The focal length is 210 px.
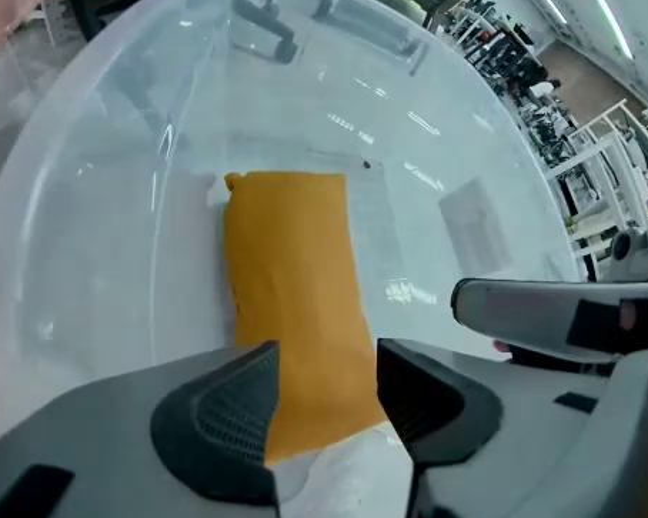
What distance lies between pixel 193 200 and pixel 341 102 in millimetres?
477

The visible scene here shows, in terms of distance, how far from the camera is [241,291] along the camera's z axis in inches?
9.11

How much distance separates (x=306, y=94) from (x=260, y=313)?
1.763ft

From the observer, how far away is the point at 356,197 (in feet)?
1.42

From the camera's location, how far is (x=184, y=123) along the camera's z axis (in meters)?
0.32

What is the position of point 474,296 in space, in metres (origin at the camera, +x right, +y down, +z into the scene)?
(0.066, 0.018, 0.083)

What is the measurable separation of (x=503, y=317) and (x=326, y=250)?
0.19m

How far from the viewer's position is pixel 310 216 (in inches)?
9.84

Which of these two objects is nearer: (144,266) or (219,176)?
(144,266)

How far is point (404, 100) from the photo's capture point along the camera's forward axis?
2.167 ft

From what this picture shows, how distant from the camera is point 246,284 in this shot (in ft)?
0.76

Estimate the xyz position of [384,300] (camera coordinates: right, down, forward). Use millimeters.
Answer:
(115, 81, 403)

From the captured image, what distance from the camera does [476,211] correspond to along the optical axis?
0.974ft

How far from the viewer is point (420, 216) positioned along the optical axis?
50.3cm

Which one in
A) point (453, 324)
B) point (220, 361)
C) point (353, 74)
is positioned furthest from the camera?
point (353, 74)

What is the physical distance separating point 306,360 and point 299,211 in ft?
0.53

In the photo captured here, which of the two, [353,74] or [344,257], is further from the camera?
[353,74]
